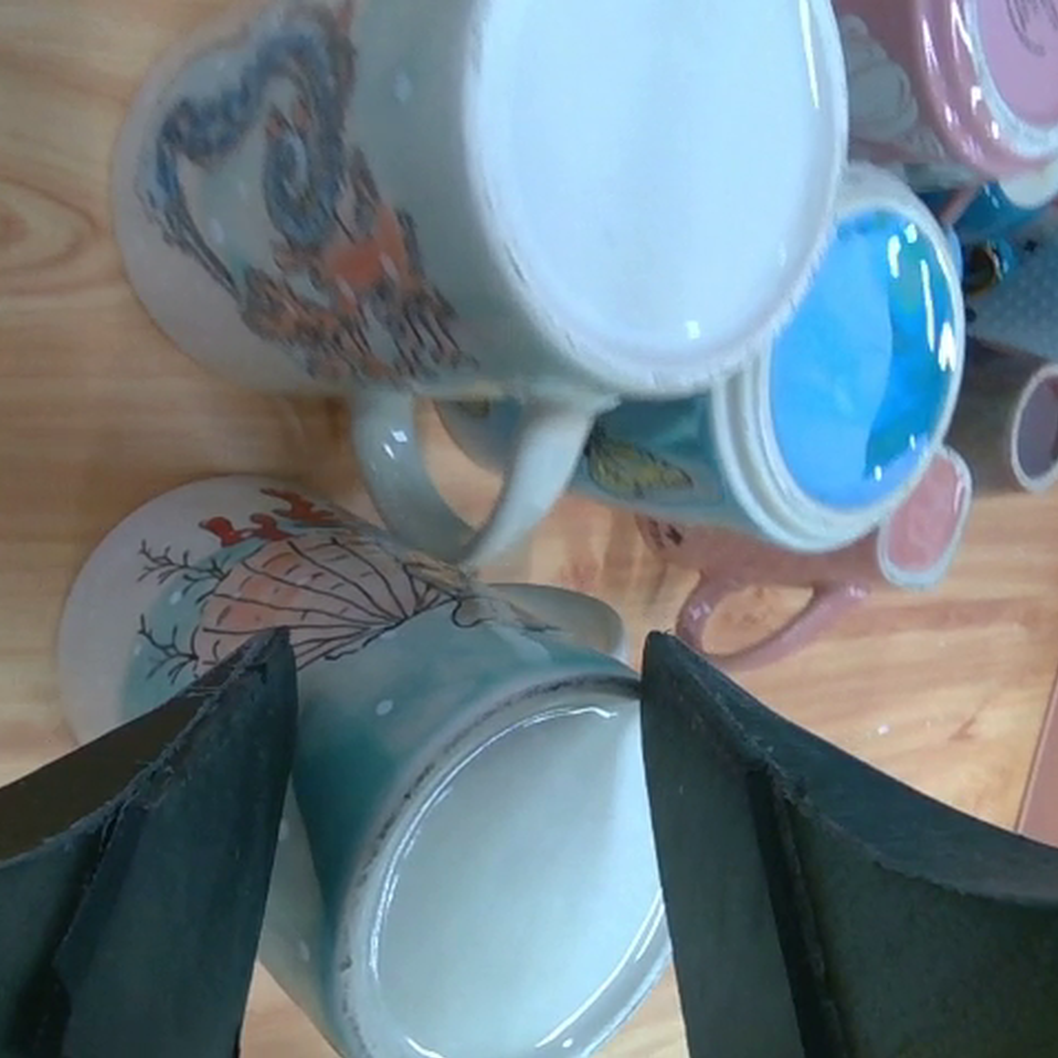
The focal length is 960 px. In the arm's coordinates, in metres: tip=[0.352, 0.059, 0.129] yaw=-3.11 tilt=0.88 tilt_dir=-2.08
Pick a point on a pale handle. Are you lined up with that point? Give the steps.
Pale handle: pixel (551, 431)
Spot straight below the gripper: (465, 650)
Offset right in the picture ≈ 0.033 m
Offset up in the picture ≈ 0.032 m
Picture right, in the arm's axes = (cos(yaw), sin(yaw)) = (cos(-3.11), sin(-3.11)) = (-1.000, -0.032)
Picture up, in the arm's axes = (-sin(yaw), cos(yaw)) = (0.032, -1.000)
Move = offset right × picture right + offset up × picture up = 0.033 × (-1.000, -0.032) + 0.032 × (0.032, -1.000) = (-0.032, -0.033) m
Goal = tip + move = (0.352, 0.059) + (-0.032, -0.033) = (0.320, 0.026) m
Distance to move = √((-0.032)² + (-0.033)²) = 0.046 m
Lined up (within 0.02 m)? 0.046 ≥ 0.02, so no
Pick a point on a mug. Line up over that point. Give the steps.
Mug: pixel (460, 199)
Spot straight below the gripper: (465, 650)
Offset right in the picture ≈ -0.010 m
Offset up in the picture ≈ 0.064 m
Picture right, in the arm's axes = (cos(yaw), sin(yaw)) = (cos(-3.11), sin(-3.11)) = (-1.000, -0.032)
Picture up, in the arm's axes = (-sin(yaw), cos(yaw)) = (0.032, -1.000)
Move = offset right × picture right + offset up × picture up = -0.010 × (-1.000, -0.032) + 0.064 × (0.032, -1.000) = (0.012, -0.064) m
Goal = tip + move = (0.352, 0.059) + (0.012, -0.064) = (0.364, -0.005) m
Distance to move = √(0.012² + (-0.064)²) = 0.065 m
Lined up before the move (within 0.02 m)? 0.065 ≥ 0.02, so no
